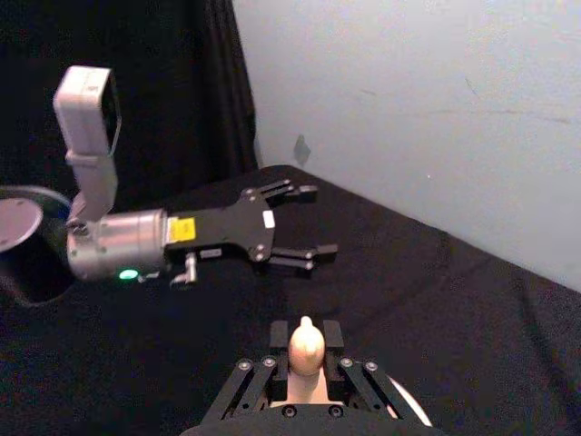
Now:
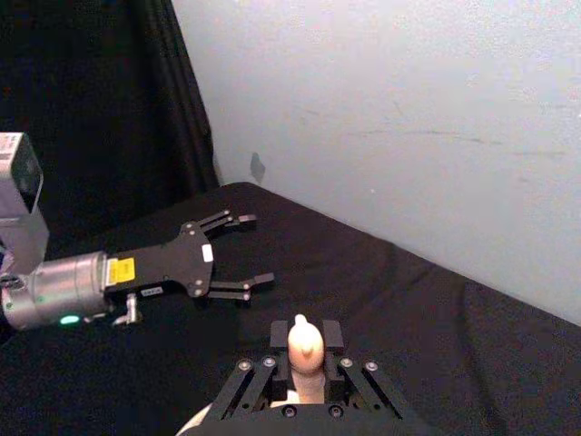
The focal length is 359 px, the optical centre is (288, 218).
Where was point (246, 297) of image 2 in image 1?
[308, 266]
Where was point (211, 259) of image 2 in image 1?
[272, 225]
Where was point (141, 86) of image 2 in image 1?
[189, 62]
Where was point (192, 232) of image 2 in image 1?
[252, 198]
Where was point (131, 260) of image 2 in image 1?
[191, 220]
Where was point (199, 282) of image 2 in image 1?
[260, 246]
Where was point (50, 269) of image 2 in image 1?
[114, 221]
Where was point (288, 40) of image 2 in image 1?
[350, 15]
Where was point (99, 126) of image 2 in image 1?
[146, 100]
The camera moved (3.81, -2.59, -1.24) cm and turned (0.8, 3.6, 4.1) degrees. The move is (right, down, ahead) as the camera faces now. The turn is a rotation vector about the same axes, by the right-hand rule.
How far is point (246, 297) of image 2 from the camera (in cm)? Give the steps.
Match in image 1: (308, 266)
Lens distortion: small
Corrected for the turn = (308, 266) rotated by (-0.8, -3.6, -4.1) degrees = (289, 270)
Parallax in x = 289 - 246 = 43 px
Pixels from centre = 289 - 288 = 1 px
Depth = (focal length × move right - pixels from centre × move ahead) / parallax = (359 × 3.81 - 1 × (-1.24)) / 43 = (1367.79 - (-1.24)) / 43 = 1369.03 / 43 = 31.8 cm
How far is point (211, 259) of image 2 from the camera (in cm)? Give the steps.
Match in image 1: (272, 225)
Lens distortion: small
Corrected for the turn = (272, 225) rotated by (-0.8, -3.6, -4.1) degrees = (250, 232)
Parallax in x = 250 - 211 = 39 px
Pixels from centre = 250 - 288 = -38 px
Depth = (focal length × move right - pixels from centre × move ahead) / parallax = (359 × 3.81 - (-38) × (-1.24)) / 39 = (1367.79 - 47.12) / 39 = 1320.67 / 39 = 33.9 cm
